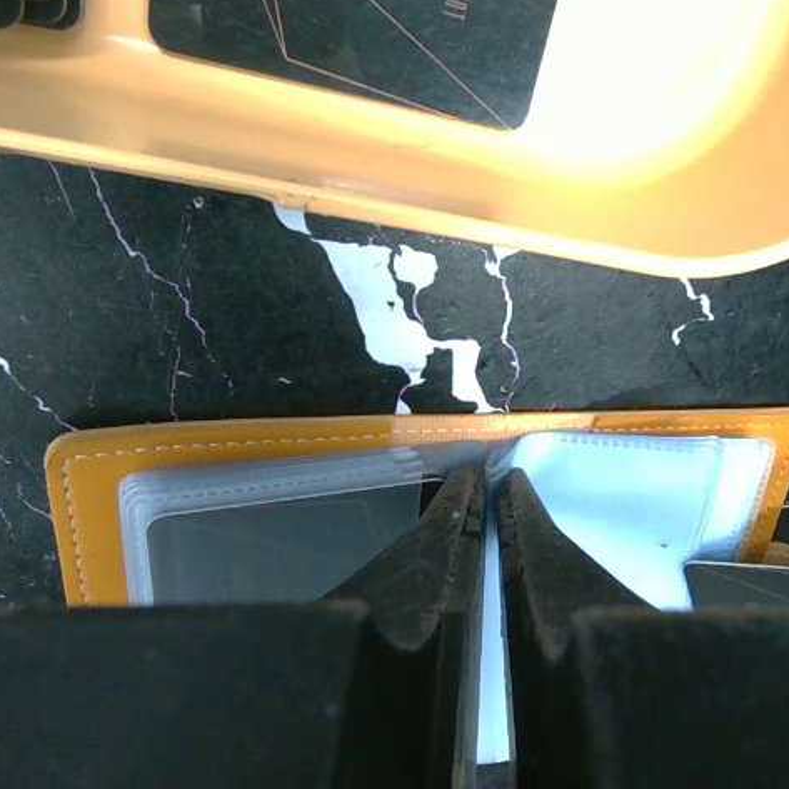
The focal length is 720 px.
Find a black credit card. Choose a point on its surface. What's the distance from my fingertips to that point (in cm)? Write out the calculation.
Where the fingertips would meet: pixel (488, 481), depth ≈ 14.9 cm
Black credit card: pixel (432, 50), depth ≈ 10.5 cm
Forward = object depth - fingertip depth = 10.5 - 14.9 = -4.4 cm
Right of the fingertips ≈ -0.8 cm
Down from the fingertips ≈ -6.8 cm
Straight-line distance = sqrt(forward^2 + right^2 + down^2) = sqrt((-4.4)^2 + (-0.8)^2 + (-6.8)^2) = 8.1 cm
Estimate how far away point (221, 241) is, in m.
0.114
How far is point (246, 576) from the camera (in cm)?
13.7
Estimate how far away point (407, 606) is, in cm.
7.8
